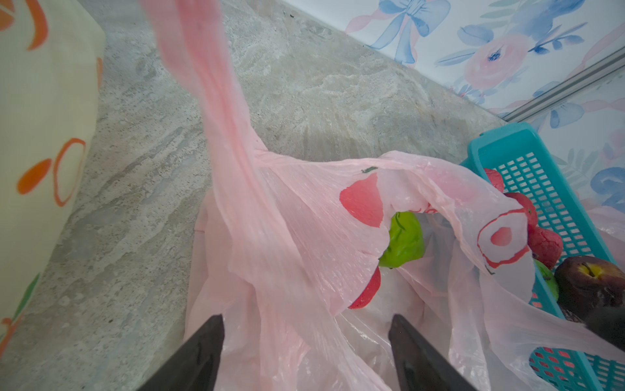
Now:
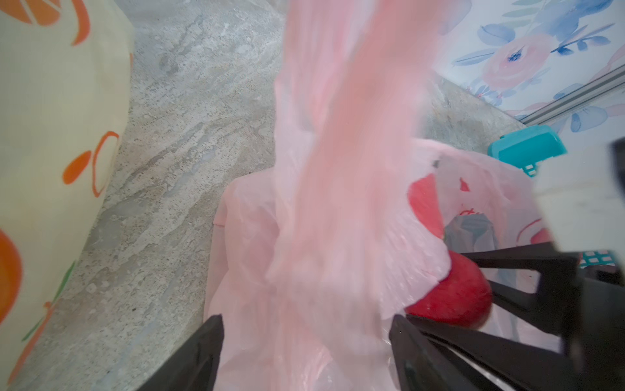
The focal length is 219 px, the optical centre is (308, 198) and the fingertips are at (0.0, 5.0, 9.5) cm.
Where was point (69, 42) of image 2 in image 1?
[24, 47]
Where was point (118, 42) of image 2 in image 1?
[82, 46]
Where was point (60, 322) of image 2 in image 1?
[29, 338]
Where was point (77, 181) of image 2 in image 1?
[36, 190]
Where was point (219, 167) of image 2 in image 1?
[200, 172]
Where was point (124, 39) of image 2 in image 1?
[90, 43]
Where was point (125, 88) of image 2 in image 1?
[92, 94]
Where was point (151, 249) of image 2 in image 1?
[129, 257]
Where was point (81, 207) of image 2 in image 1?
[42, 217]
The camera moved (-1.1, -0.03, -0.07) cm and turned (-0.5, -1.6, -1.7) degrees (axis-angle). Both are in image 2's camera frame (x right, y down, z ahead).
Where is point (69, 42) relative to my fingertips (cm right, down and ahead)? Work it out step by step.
Same point in image 1: (24, 47)
Lens distortion: small
Corrected for the turn = (24, 47) rotated by (0.5, 1.6, 1.7) degrees = (43, 41)
Shift in x = 43 − 69 = -26 px
Pixels from centre = 43 − 308 = -265 px
Depth = (focal length × move right − pixels from centre × move ahead) ÷ shift = (219 × (-1.1) − (-265) × (-0.07)) ÷ (-26) = (-240.9 − 18.55) ÷ (-26) = -259.45 ÷ (-26) = 10.0 cm
Right of the camera ≈ -10.9 cm
Down from the camera ≈ -6.7 cm
Offset = (right, down, depth) − fingertips = (-10.9, -6.7, 10.0) − (0.0, 5.0, 9.5) = (-10.9, -11.7, 0.5) cm
If I closed now, would that point be between the fingertips? no
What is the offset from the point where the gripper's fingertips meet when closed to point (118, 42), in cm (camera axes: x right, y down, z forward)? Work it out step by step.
Same point in image 1: (82, 46)
Lens distortion: small
Corrected for the turn = (82, 46) rotated by (0.5, 1.6, 1.7) degrees = (97, 41)
Shift in x = 97 − 118 = -21 px
Pixels from centre = 97 − 308 = -211 px
Depth = (focal length × move right − pixels from centre × move ahead) ÷ shift = (219 × (-1.1) − (-211) × (-0.07)) ÷ (-21) = (-240.9 − 14.77) ÷ (-21) = -255.67 ÷ (-21) = 12.2 cm
Right of the camera ≈ -10.6 cm
Down from the camera ≈ -8.2 cm
Offset = (right, down, depth) − fingertips = (-10.6, -8.2, 12.2) − (0.0, 5.0, 9.5) = (-10.6, -13.2, 2.7) cm
If I closed now, would that point be between the fingertips? no
